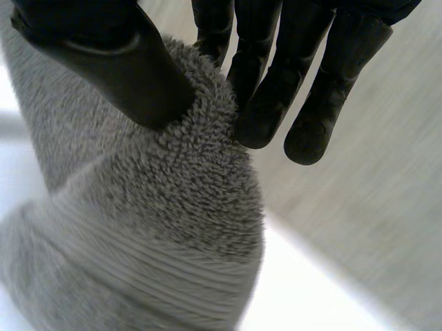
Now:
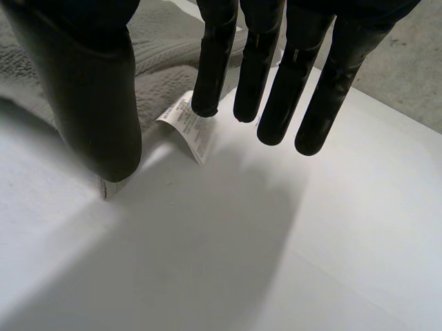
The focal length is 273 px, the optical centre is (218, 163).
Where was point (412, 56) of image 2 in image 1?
[394, 265]
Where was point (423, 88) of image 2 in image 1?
[406, 296]
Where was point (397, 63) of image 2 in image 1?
[381, 266]
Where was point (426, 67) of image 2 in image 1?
[407, 278]
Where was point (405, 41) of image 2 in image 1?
[387, 250]
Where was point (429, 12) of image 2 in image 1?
[405, 233]
